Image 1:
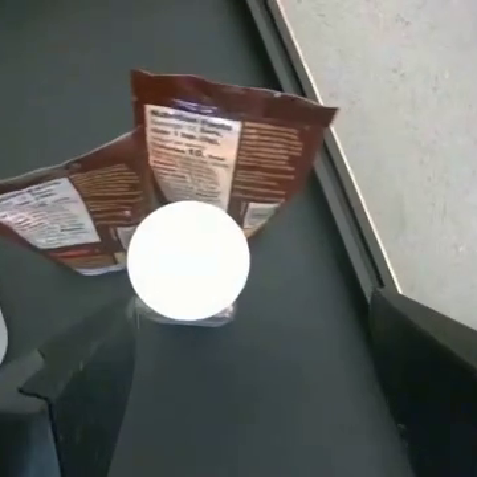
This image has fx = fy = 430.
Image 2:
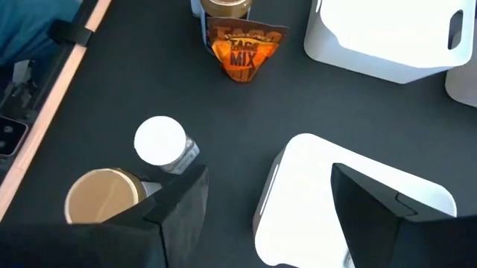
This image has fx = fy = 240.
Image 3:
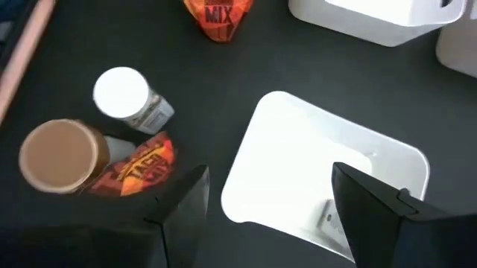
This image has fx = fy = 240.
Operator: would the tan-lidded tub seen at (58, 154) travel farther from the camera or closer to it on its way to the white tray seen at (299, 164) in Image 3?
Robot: Farther.
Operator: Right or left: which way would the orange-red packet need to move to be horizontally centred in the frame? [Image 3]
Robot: Right.
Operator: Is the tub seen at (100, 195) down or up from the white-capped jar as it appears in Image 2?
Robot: Down.
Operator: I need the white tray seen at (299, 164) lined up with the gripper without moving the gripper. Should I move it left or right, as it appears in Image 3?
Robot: Left.
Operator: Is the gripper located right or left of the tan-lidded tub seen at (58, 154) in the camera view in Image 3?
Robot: Right.
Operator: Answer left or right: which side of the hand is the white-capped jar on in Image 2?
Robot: Left.
